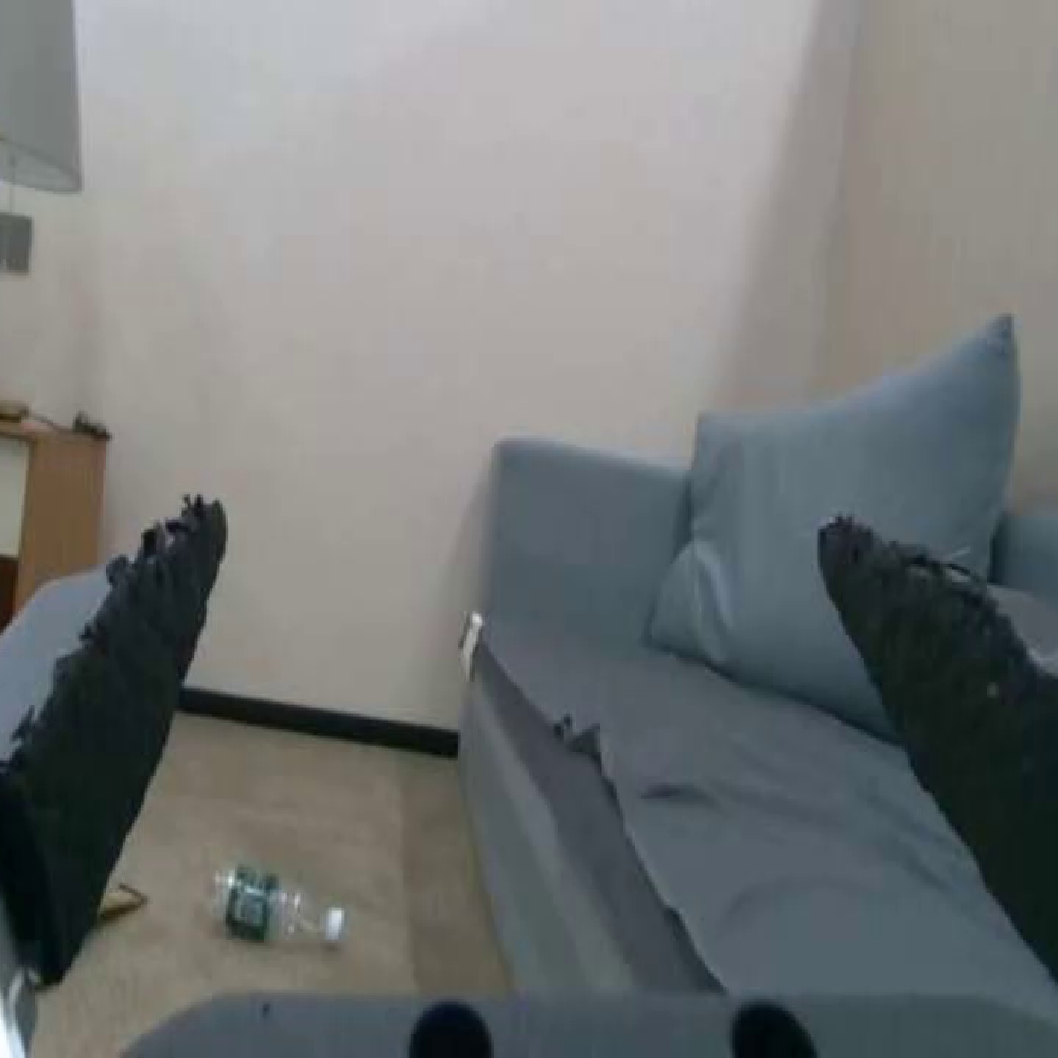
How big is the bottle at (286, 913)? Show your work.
Real size ≈ 17.2 cm
Edge pixels: (214, 893), (343, 930)
Size in the image = √((343 − 214)² + (930 − 893)²) = 134 px
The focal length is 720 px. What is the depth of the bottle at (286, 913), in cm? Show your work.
Depth = focal length × real size ÷ size in the image = 720 × 17.2 ÷ 134 = 92.4 cm
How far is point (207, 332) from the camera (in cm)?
159.4
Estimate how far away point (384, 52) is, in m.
1.610
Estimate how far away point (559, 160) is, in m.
1.666
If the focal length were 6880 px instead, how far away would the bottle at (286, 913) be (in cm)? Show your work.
Depth = focal length × real size ÷ size in the image = 6880 × 17.2 ÷ 134 = 883.1 cm
